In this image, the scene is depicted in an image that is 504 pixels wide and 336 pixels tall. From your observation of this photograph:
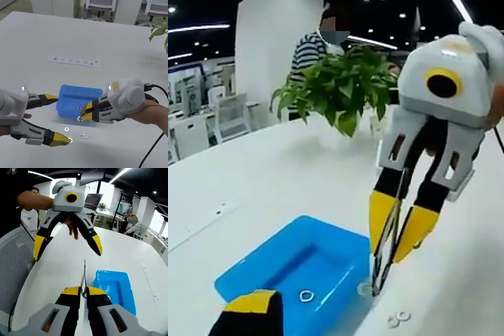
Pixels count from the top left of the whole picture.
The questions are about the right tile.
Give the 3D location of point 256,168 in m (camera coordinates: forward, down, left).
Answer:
(0.668, -0.001, 0.239)

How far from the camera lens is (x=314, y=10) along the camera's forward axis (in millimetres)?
3142

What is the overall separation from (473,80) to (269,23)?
3.433 metres

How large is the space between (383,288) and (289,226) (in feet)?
0.486

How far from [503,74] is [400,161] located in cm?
11.1

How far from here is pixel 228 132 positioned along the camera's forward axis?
2.533 metres

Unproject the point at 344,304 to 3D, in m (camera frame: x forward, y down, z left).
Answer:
(0.233, 0.152, -0.003)

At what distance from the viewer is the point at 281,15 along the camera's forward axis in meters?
2.812

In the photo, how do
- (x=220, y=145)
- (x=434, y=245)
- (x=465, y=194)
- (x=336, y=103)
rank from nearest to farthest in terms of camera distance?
(x=434, y=245)
(x=465, y=194)
(x=336, y=103)
(x=220, y=145)

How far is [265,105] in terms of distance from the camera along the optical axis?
303.7 cm

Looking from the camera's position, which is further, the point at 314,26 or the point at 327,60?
the point at 314,26

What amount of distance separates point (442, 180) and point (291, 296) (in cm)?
22.2

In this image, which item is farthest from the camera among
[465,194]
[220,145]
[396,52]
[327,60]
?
[396,52]

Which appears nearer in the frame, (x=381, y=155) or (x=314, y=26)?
(x=381, y=155)

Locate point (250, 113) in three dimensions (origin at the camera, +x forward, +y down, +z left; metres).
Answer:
(2.807, -0.691, 1.113)

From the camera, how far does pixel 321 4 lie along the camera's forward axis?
3188 millimetres

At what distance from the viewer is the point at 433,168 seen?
174 millimetres

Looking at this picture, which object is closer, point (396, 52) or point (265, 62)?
point (265, 62)

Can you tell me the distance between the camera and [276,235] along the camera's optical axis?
0.956 feet

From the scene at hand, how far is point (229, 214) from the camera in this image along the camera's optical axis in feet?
1.465

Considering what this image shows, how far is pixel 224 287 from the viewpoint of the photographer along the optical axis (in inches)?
8.66

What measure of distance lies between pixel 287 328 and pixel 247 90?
3.523 m

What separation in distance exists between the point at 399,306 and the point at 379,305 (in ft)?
0.077
